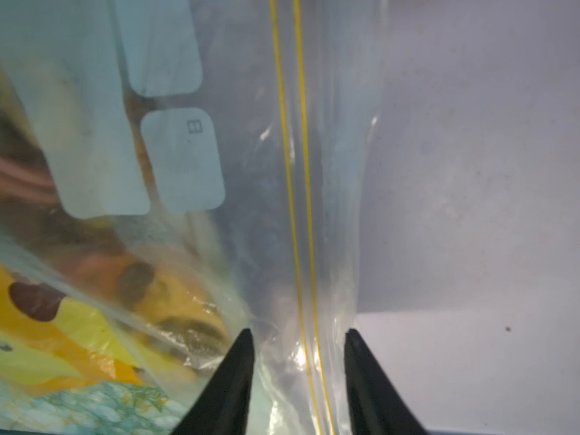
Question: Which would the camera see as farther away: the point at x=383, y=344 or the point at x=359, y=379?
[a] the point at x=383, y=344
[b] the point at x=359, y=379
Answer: [a] the point at x=383, y=344

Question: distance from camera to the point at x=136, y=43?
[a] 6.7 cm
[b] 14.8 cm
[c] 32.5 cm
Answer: [a] 6.7 cm

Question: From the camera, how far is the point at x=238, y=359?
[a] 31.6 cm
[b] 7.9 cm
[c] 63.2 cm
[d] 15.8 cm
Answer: [b] 7.9 cm

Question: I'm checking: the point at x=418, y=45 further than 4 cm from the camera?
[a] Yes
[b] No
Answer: [a] Yes

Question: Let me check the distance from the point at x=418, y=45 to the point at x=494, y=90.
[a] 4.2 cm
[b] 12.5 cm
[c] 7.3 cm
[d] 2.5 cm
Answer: [d] 2.5 cm

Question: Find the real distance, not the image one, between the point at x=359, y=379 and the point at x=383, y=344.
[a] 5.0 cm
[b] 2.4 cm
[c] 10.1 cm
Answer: [a] 5.0 cm

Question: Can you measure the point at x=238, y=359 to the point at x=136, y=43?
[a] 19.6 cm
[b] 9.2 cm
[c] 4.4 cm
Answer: [b] 9.2 cm

